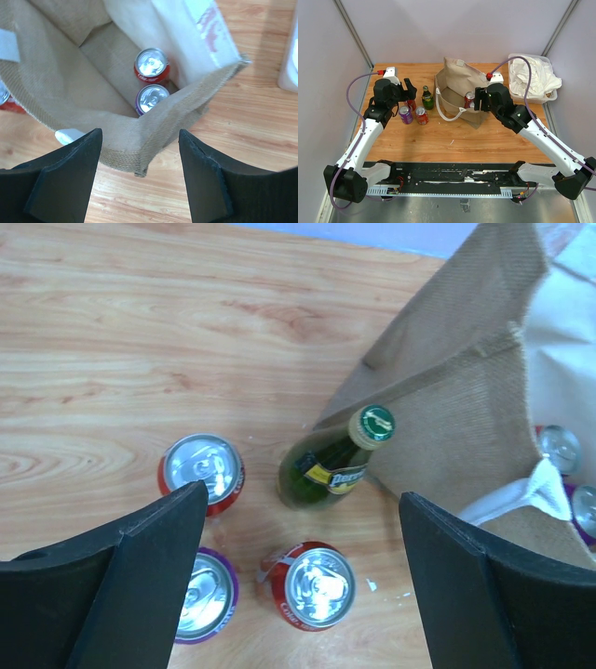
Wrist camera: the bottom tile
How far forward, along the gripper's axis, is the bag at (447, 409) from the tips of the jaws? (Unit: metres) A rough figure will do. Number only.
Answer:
0.11
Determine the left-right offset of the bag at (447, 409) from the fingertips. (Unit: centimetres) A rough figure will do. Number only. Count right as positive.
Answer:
+10
